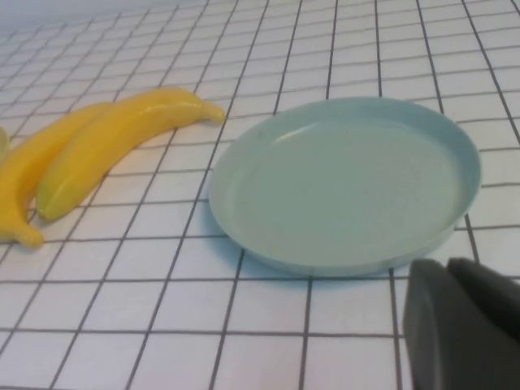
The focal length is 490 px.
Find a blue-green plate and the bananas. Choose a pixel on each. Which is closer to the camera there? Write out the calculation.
Blue-green plate: pixel (350, 183), depth ≈ 36.9 cm
Bananas: pixel (114, 142), depth ≈ 43.7 cm
Compare the depths: 36.9 < 43.7
Answer: blue-green plate
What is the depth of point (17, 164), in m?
0.41
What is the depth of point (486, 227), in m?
0.31
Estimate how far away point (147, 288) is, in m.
0.34
